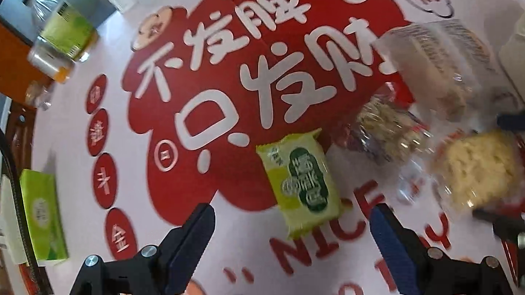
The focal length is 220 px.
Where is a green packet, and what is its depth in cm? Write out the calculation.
Location: (304, 188)
Endpoints: (274, 192), (329, 173)
Span in the image = √((329 - 274)² + (192 - 173)²) = 58 px
Physical span ≈ 3.8 cm
Distance = focal length × physical span / span in the image = 220 × 3.8 / 58 = 14.4 cm
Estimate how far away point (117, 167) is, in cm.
18.3
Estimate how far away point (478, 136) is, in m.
0.125
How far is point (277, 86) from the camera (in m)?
0.181
